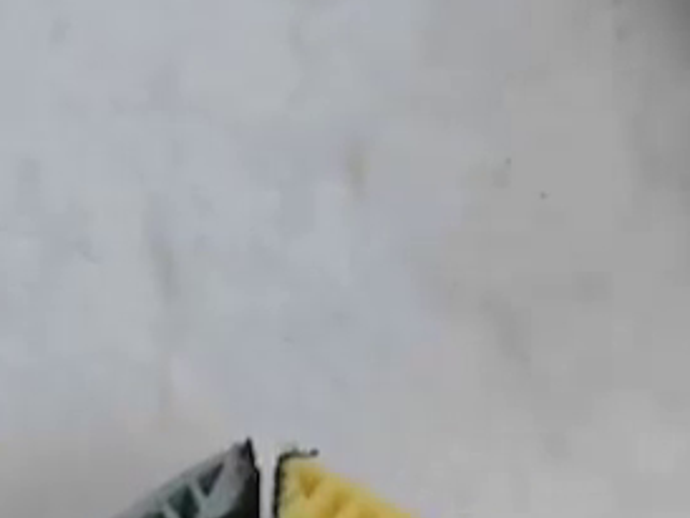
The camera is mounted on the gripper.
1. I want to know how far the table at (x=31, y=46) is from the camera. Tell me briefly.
The camera is separated from the table at (x=31, y=46) by 0.217 m.
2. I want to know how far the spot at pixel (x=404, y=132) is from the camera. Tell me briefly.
The camera is separated from the spot at pixel (x=404, y=132) by 0.195 m.
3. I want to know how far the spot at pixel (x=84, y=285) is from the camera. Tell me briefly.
The camera is separated from the spot at pixel (x=84, y=285) by 0.194 m.
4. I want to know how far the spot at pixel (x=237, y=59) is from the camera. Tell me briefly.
The camera is separated from the spot at pixel (x=237, y=59) by 0.207 m.
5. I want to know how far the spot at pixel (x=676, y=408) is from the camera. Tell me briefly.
The camera is separated from the spot at pixel (x=676, y=408) by 0.168 m.
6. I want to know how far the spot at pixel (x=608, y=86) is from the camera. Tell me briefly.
The camera is separated from the spot at pixel (x=608, y=86) by 0.191 m.
